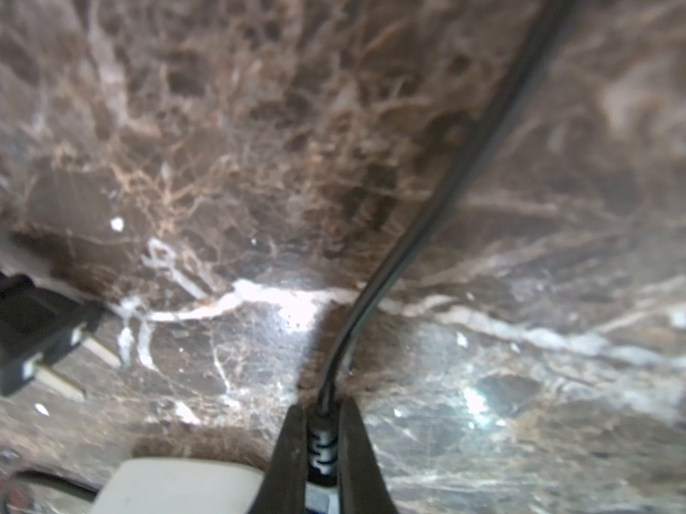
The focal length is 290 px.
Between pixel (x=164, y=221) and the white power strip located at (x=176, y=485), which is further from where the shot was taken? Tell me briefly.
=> It's the white power strip located at (x=176, y=485).
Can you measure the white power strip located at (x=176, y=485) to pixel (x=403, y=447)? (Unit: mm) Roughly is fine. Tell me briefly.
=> My estimate is 94mm.
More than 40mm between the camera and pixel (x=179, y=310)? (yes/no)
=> yes
